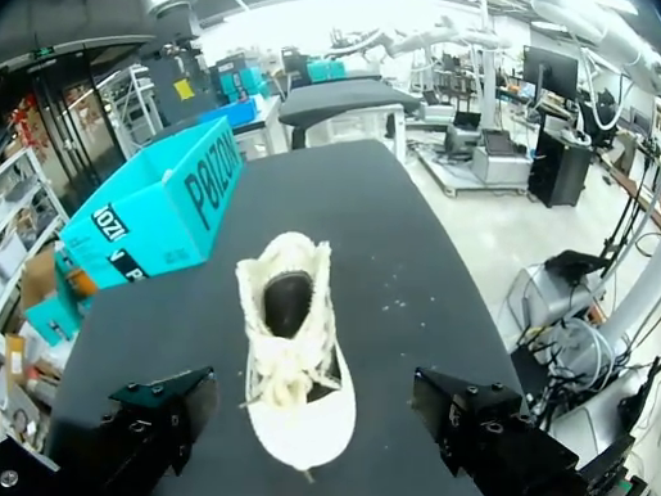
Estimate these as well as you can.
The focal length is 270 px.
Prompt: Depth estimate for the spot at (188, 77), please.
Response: 1310 mm.

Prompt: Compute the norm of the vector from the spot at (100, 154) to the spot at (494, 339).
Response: 4152 mm.

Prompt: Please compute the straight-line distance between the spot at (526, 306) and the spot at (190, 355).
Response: 1073 mm.

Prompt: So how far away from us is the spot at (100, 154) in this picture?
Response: 2487 mm.

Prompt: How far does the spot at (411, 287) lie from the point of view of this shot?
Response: 322 mm.

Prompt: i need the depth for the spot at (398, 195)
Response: 481 mm.

